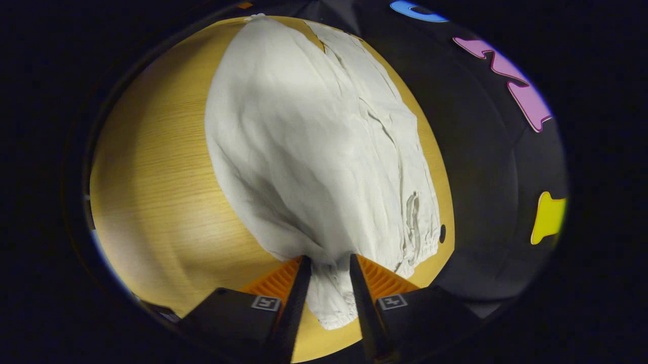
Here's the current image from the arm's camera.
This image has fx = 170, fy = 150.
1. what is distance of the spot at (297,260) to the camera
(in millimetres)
122 millimetres.
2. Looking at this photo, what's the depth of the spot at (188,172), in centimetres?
10.8 centimetres.
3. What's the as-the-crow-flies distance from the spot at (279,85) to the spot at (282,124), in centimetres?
6.6 centimetres.
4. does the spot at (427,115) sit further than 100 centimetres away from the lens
No.
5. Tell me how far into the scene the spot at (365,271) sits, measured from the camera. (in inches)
4.1 inches.
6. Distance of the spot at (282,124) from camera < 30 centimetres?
Yes.
